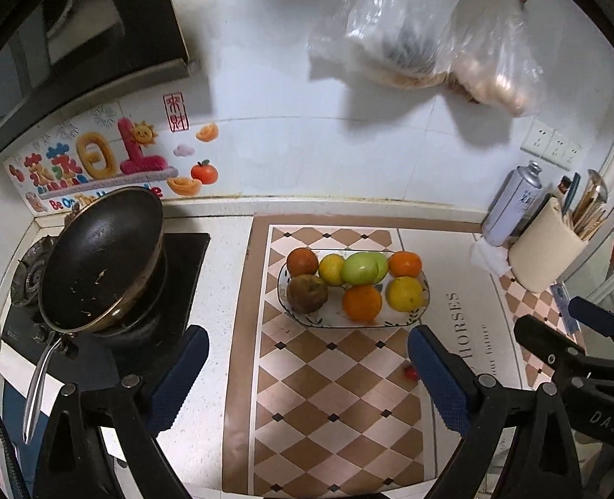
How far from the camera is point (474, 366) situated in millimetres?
360

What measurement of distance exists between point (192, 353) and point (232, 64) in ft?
1.369

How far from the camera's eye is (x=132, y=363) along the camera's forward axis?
1.125 feet

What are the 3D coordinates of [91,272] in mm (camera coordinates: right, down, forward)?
(-442, 46, 383)

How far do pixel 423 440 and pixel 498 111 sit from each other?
0.616 meters

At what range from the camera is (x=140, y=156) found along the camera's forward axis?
0.442 metres

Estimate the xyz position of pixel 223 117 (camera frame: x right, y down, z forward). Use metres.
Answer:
(-0.149, -0.238, 0.398)

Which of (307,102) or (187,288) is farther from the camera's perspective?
(187,288)

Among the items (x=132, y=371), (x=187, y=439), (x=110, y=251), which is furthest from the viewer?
(x=110, y=251)

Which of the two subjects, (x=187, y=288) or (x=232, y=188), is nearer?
(x=187, y=288)

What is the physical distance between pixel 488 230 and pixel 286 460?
665mm

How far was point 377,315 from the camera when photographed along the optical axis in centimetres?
41.8

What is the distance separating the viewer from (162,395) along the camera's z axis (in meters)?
0.065

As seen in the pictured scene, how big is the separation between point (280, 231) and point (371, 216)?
0.705ft

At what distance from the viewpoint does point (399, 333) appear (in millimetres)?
409

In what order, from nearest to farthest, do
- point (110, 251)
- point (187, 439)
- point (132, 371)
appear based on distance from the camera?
point (187, 439)
point (132, 371)
point (110, 251)

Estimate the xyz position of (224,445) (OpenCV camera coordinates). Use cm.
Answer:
(-12.4, 29.3, 28.4)

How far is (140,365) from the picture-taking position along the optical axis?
13.52 inches

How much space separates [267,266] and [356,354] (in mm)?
234

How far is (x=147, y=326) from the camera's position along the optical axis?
389 mm

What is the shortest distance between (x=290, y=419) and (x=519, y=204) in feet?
2.088

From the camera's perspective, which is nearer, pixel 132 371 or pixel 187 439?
pixel 187 439

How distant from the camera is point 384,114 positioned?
39.6cm
